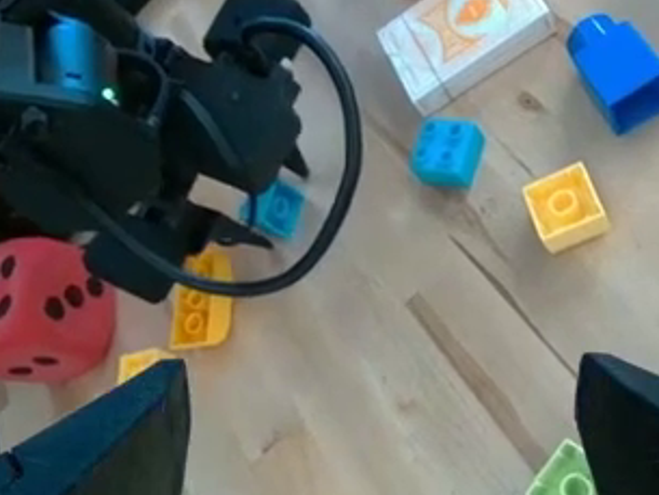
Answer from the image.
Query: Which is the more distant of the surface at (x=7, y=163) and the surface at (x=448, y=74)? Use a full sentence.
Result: Checking the surface at (x=7, y=163) against the surface at (x=448, y=74), the farther from the camera turns out to be the surface at (x=448, y=74).
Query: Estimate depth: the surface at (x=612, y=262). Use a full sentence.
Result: Measured from the camera, the surface at (x=612, y=262) is 345 mm away.
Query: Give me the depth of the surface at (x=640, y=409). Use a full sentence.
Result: Relative to the camera, the surface at (x=640, y=409) sits at a depth of 87 mm.
